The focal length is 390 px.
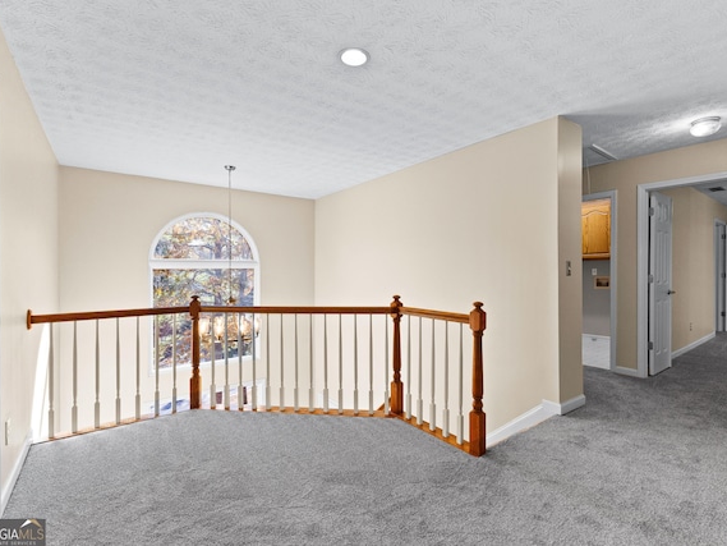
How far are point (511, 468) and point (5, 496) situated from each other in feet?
8.54

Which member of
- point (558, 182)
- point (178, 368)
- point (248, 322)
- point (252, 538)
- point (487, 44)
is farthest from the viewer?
point (178, 368)

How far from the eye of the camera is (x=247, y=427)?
9.33ft

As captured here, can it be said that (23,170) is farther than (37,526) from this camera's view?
Yes

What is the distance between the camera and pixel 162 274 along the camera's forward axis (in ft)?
17.0

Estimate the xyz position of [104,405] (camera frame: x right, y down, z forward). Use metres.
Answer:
(-3.10, 1.59, 4.78)

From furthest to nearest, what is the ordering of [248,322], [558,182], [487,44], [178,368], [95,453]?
[178,368] > [248,322] > [558,182] > [95,453] > [487,44]

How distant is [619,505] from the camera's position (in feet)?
6.03

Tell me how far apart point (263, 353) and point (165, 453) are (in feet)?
11.8

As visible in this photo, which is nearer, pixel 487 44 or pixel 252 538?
pixel 252 538

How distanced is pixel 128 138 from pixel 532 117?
11.2ft

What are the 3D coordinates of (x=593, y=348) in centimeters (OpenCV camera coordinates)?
(318, 104, 534)

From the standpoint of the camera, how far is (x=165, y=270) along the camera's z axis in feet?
17.1

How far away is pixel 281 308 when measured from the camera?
326 centimetres

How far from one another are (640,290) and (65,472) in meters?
4.97

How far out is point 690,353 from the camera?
200 inches

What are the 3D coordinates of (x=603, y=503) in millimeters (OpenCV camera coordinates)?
(1159, 1108, 1862)

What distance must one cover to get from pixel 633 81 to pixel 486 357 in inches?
93.8

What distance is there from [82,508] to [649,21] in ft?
11.8

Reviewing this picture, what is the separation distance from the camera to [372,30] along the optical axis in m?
1.94

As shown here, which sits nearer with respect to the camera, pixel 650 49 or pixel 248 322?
pixel 650 49

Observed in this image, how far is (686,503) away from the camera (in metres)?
1.84

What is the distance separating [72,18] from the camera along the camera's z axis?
1.88m
